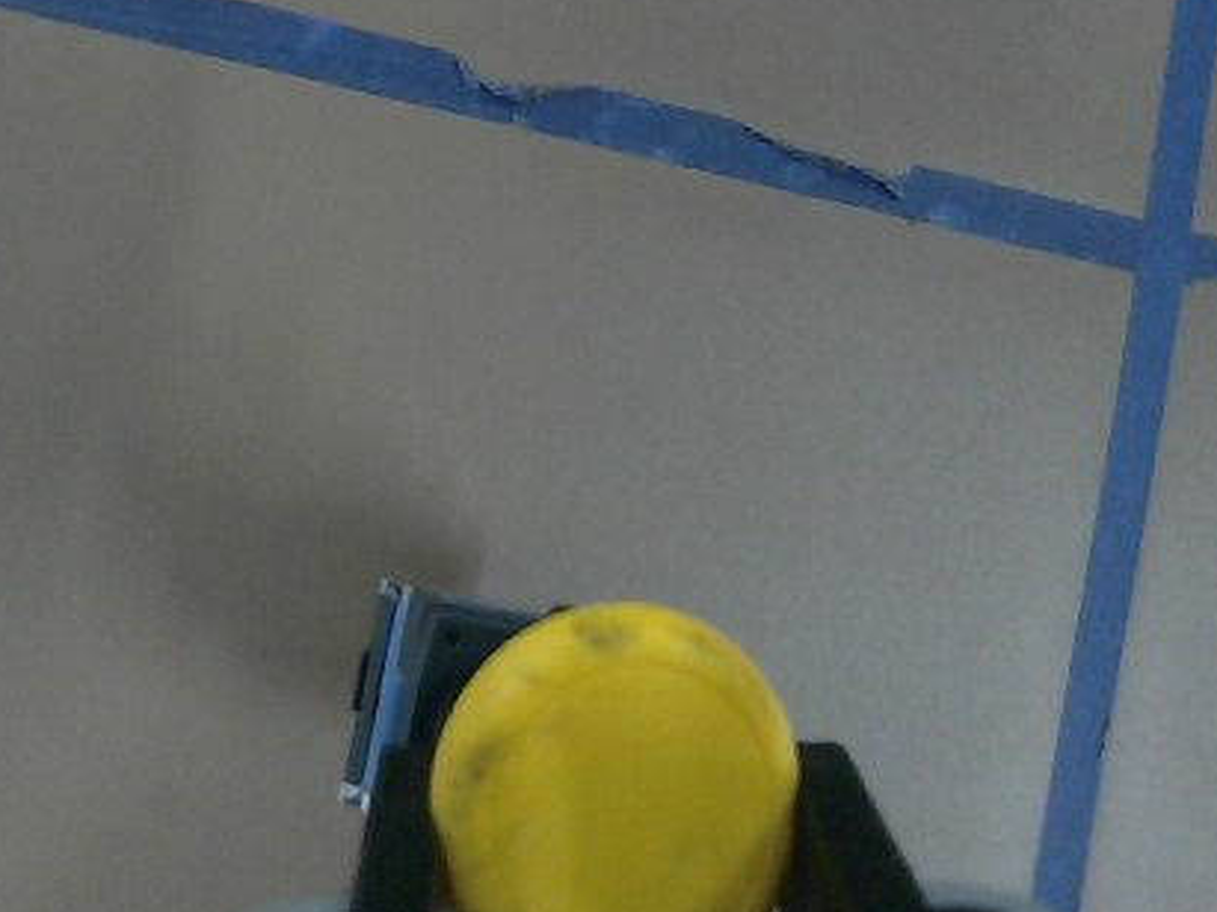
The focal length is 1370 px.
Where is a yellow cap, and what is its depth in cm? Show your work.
Location: (617, 765)
Opposite edges: (433, 808), (792, 808)
Size in pixels = 792 − 433 = 359 px
Real size ≈ 3.7 cm
Distance = focal length × real size ÷ size in pixels = 1370 × 3.7 ÷ 359 = 14.1 cm
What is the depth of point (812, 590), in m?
0.241
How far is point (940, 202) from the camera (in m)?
0.248
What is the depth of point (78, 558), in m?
0.217
